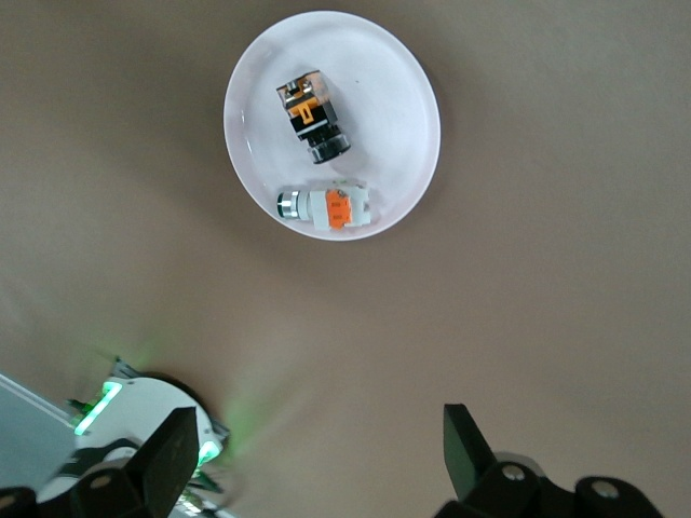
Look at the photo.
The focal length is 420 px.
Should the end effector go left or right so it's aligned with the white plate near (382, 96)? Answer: Right.
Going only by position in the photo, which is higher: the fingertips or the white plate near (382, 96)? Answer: The white plate near (382, 96).
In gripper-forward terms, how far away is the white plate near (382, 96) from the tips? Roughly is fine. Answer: About 7 in.
